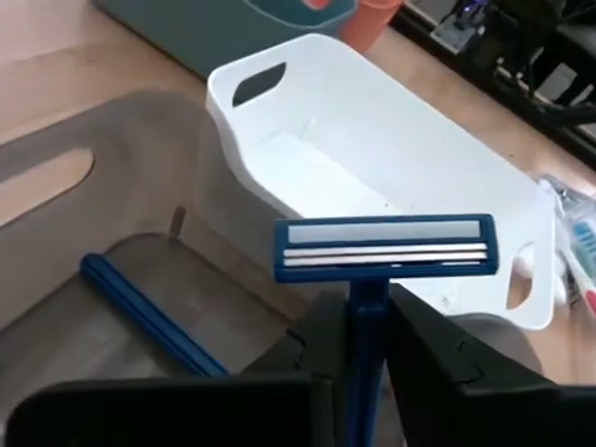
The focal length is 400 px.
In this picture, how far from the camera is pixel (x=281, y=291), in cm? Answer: 22.5 cm
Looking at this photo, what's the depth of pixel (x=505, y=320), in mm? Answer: 163 mm
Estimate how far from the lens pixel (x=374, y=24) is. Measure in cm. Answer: 38.8 cm
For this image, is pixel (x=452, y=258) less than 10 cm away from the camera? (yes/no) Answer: yes
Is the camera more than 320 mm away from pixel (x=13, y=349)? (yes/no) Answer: no
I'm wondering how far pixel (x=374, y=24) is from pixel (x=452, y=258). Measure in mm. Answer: 371 mm
